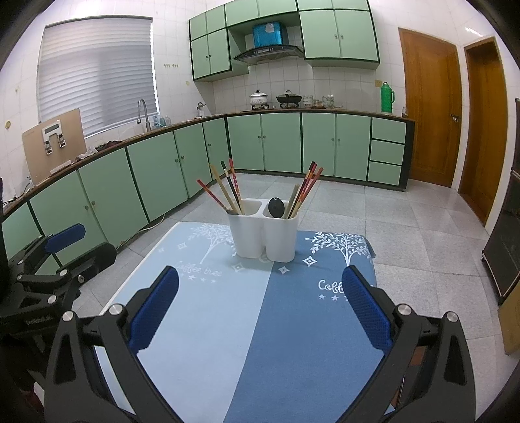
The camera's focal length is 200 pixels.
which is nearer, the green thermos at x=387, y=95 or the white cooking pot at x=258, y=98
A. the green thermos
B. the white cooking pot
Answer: A.
